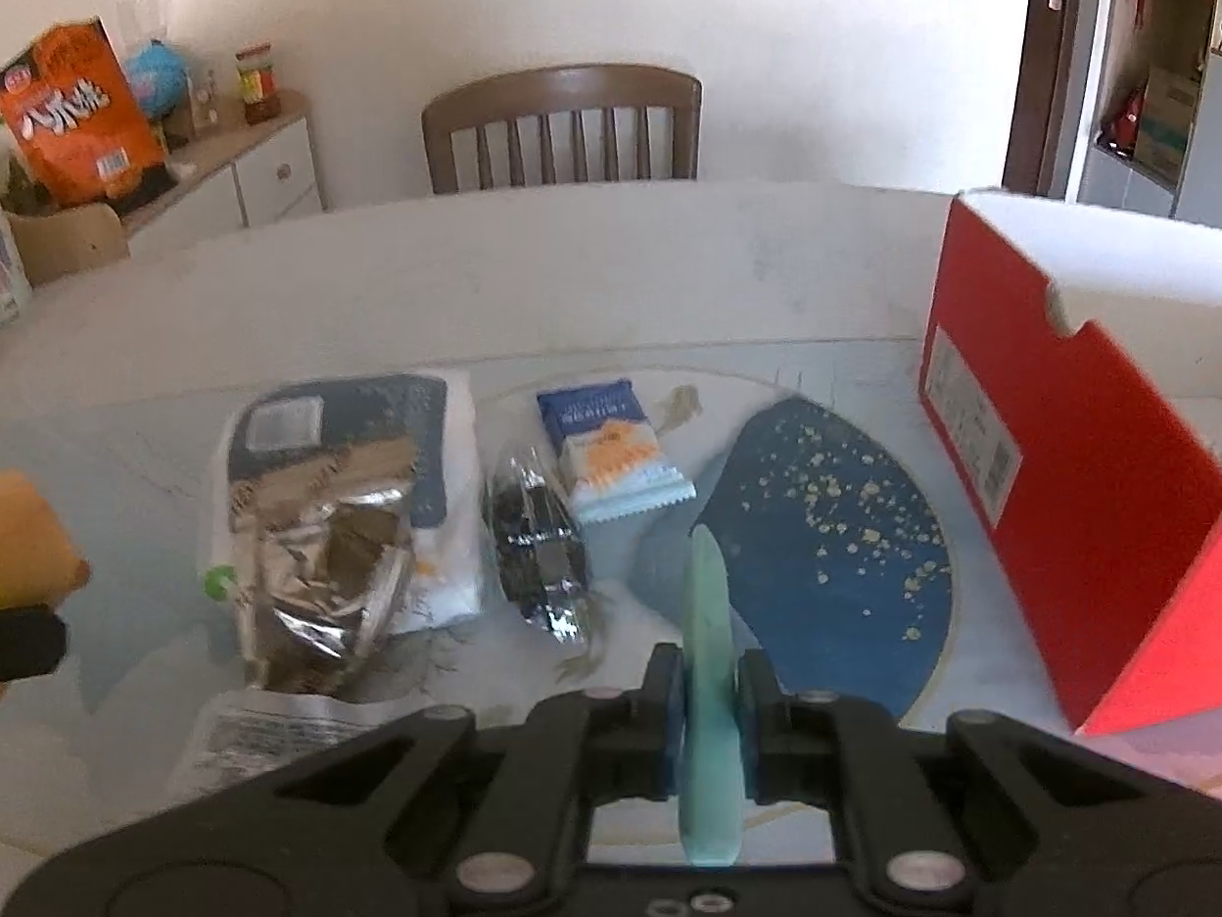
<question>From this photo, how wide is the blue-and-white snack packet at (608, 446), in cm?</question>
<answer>4.2 cm</answer>
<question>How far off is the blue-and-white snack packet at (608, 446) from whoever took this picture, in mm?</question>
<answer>300 mm</answer>
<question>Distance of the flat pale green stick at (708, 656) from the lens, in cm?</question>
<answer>13.6 cm</answer>
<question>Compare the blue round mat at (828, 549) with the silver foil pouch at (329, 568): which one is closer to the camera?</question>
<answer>the silver foil pouch</answer>
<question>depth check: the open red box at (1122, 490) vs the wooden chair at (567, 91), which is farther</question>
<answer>the wooden chair</answer>
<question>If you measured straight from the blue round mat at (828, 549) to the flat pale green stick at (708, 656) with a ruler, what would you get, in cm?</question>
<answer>15.2 cm</answer>
